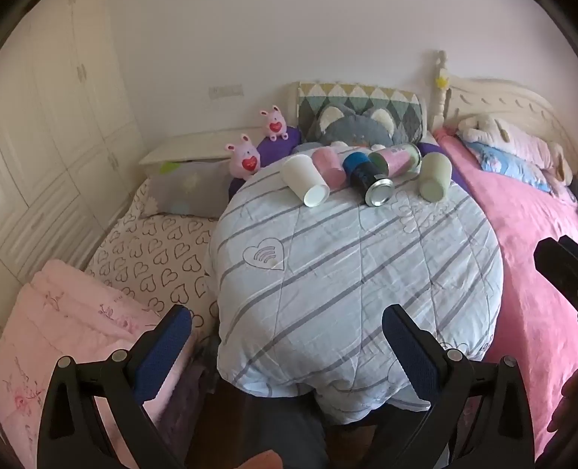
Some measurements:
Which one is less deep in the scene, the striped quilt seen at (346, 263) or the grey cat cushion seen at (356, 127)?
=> The striped quilt is nearer the lens.
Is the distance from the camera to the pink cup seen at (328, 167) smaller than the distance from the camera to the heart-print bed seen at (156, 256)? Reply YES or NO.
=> YES
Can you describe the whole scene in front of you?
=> I'm looking at a bedroom with pale cabinets on the left and beds covered in light and pink bedding. Several bottle- or cup-shaped items lie together on a white quilted cover with grey stripes, near pink bunny-like toys and a grey plush with big ears. A cream-coloured headboard stands on the right.
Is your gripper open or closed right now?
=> My gripper is open, with its two dark jaws spread well apart.
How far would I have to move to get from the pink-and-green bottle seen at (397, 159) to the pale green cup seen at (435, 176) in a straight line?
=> approx 3.7 inches
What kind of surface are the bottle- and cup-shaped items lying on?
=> They are lying on a white quilted cover with grey diagonal stripes.
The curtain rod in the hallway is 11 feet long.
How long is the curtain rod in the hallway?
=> The curtain rod in the hallway is 11 feet long.
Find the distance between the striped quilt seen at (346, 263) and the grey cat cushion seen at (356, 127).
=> approx 33.4 inches
